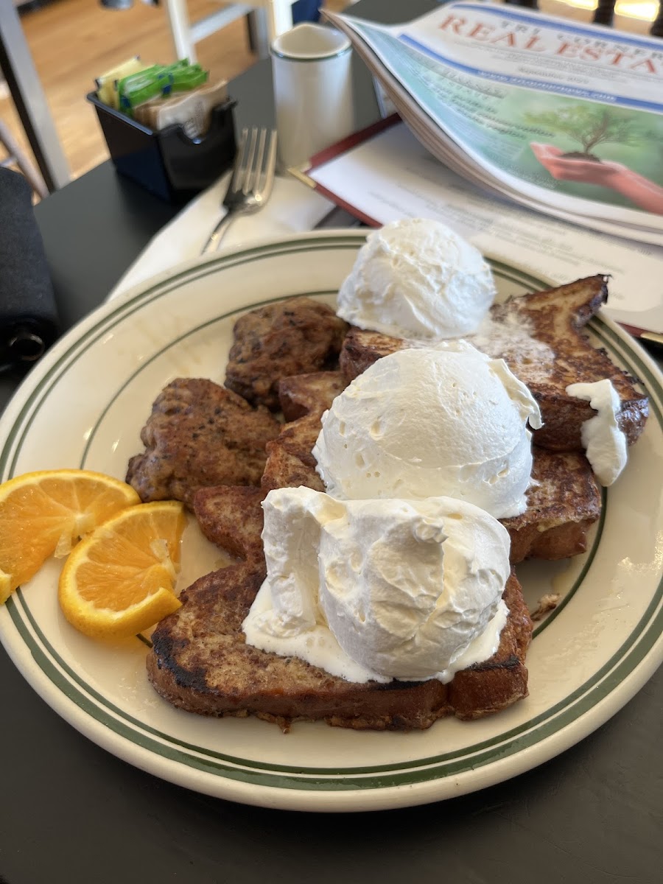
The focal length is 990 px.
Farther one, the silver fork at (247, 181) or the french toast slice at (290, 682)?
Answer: silver fork
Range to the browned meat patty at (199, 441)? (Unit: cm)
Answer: 40.2
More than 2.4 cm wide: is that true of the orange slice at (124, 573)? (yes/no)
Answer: Yes
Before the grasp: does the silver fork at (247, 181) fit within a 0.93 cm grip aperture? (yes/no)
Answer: No
